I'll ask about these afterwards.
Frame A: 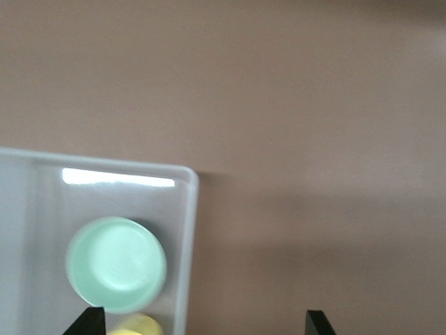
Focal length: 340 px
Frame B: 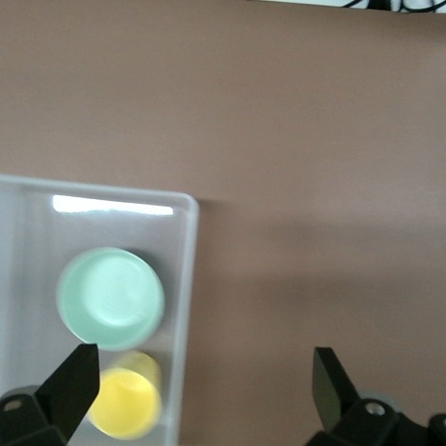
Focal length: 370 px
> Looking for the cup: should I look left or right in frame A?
Left.
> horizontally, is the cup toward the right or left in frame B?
Left.
